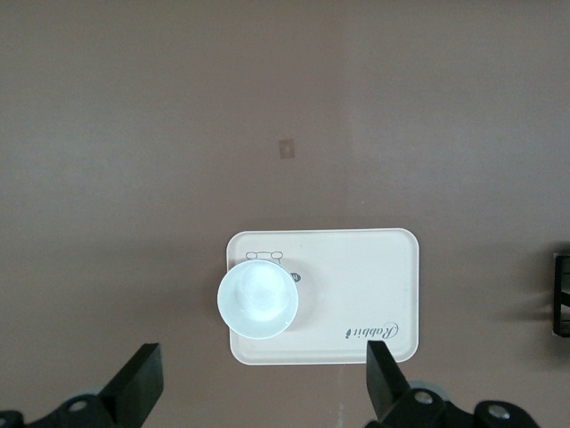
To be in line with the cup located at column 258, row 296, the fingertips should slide 3.7 centimeters left.
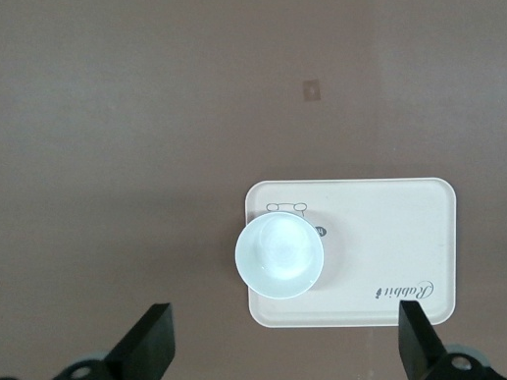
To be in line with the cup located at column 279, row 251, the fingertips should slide 3.7 centimeters left.
